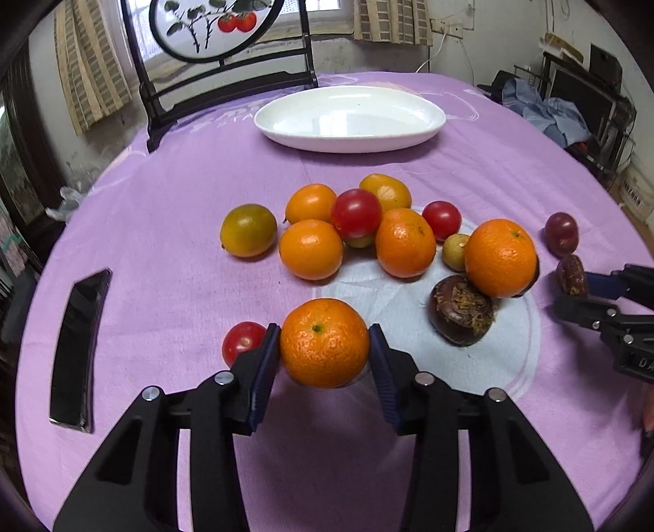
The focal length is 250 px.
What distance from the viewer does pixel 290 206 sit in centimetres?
17.5

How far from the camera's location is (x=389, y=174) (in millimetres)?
225

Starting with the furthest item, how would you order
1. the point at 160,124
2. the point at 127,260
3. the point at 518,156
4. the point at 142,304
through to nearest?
1. the point at 160,124
2. the point at 518,156
3. the point at 127,260
4. the point at 142,304

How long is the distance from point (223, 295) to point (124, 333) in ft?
0.308

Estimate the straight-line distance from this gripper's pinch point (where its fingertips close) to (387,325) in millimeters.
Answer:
38

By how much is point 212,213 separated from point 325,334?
0.554ft

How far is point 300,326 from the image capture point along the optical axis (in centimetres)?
10.8

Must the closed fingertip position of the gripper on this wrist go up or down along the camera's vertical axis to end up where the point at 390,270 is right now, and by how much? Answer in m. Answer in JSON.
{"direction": "up", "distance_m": 0.034}

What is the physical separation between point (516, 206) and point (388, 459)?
9.56 inches

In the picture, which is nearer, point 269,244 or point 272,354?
point 272,354

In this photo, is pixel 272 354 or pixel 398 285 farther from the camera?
pixel 398 285

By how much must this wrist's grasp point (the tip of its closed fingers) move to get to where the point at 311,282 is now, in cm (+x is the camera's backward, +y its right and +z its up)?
(-3.1, -0.8, 2.7)

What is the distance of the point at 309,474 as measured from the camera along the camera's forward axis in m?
0.093

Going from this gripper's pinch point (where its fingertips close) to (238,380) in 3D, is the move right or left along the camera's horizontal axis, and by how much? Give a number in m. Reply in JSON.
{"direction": "left", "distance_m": 0.029}

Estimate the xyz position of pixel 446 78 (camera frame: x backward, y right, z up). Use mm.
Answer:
(-474, 336, 520)

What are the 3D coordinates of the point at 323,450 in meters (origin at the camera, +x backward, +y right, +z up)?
(-0.101, 0.000, -0.089)

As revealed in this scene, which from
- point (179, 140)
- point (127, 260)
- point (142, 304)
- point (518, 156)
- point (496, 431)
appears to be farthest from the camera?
point (179, 140)

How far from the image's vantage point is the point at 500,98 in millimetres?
728

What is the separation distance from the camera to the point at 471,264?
0.118 m

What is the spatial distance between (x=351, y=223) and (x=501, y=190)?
0.192m

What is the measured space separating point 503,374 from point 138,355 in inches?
9.31

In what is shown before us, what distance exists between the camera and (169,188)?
0.250m

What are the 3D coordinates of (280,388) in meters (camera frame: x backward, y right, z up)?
(-0.122, -0.023, -0.063)

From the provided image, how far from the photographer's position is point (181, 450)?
10.0 cm

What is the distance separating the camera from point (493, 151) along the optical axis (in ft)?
0.826

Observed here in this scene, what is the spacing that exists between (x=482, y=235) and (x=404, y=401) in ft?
0.308

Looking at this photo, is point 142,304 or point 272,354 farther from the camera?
point 142,304
